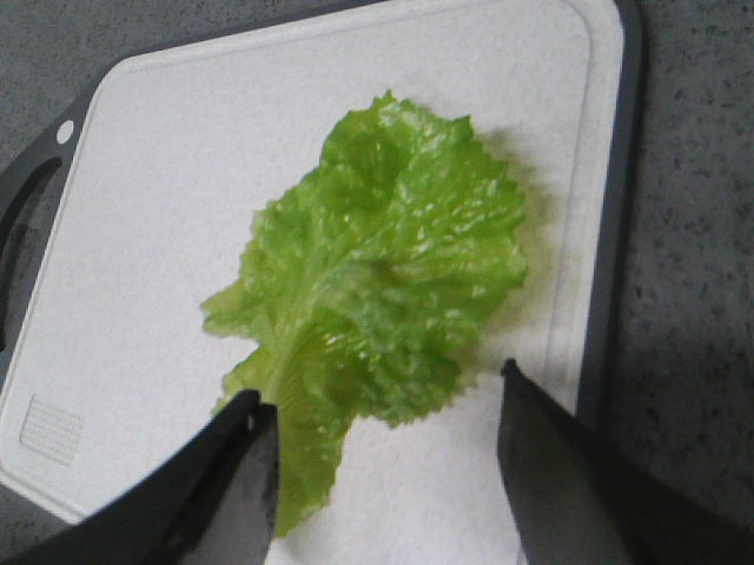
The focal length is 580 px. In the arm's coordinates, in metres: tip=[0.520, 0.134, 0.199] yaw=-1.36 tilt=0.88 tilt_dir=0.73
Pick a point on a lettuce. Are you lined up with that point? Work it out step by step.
Lettuce: pixel (378, 265)
Where the gripper would land, going straight down: (508, 448)
Error right in the picture ≈ -0.026 m
Error up in the picture ≈ 0.055 m
Picture right, in the arm's axes = (cos(yaw), sin(yaw)) = (cos(-1.36), sin(-1.36)) = (0.209, -0.978)
Picture up, in the arm's axes = (-sin(yaw), cos(yaw)) = (0.978, 0.209)
Move = error right × picture right + error up × picture up = -0.026 × (0.209, -0.978) + 0.055 × (0.978, 0.209) = (0.048, 0.037) m
Target = tip + move = (0.520, 0.134) + (0.048, 0.037) = (0.568, 0.171) m
Length of the move = √(0.048² + 0.037²) = 0.061 m
Lined up (within 0.02 m)? 0.061 ≥ 0.02, so no
